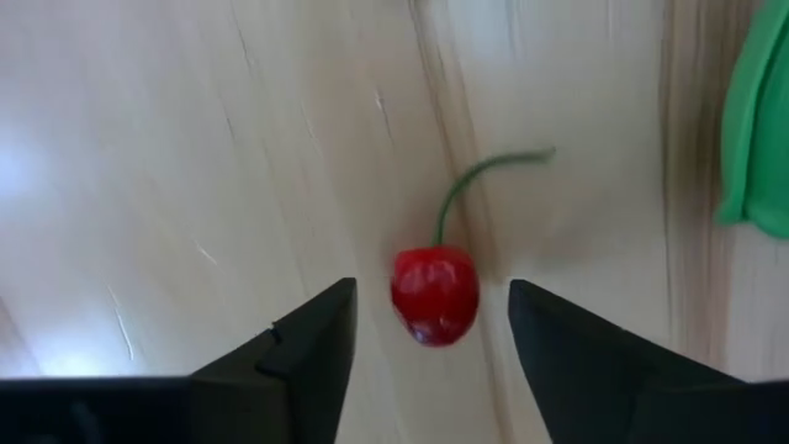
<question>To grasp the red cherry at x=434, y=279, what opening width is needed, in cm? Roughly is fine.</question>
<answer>roughly 2 cm</answer>
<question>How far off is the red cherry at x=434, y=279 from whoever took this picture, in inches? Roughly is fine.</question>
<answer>roughly 4 in</answer>
